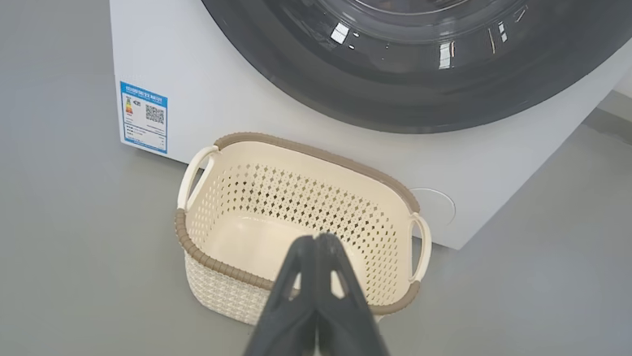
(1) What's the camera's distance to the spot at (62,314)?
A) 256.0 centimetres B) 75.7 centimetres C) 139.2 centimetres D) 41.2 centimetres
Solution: D) 41.2 centimetres
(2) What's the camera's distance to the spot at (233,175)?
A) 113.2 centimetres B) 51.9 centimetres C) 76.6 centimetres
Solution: B) 51.9 centimetres
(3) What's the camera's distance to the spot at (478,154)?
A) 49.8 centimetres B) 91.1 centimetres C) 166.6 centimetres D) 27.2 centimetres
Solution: A) 49.8 centimetres
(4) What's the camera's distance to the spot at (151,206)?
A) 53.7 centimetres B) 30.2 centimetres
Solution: A) 53.7 centimetres
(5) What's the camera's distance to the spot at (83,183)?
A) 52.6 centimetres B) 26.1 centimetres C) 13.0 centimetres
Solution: A) 52.6 centimetres
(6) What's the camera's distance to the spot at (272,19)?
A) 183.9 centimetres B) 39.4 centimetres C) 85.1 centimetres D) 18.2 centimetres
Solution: B) 39.4 centimetres
